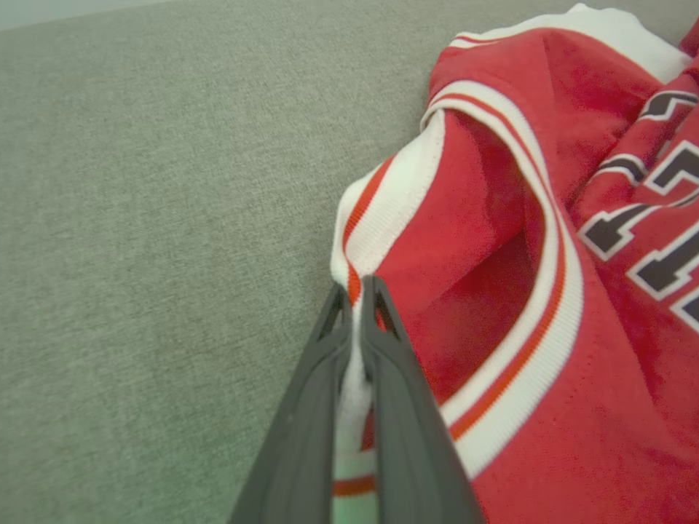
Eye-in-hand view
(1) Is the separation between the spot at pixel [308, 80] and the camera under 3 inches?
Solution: No
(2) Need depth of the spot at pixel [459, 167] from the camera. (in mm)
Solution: 113 millimeters
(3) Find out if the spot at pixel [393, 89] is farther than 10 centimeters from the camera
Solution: Yes
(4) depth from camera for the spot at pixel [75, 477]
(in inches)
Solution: 3.9 inches
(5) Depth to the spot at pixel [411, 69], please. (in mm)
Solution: 186 millimeters
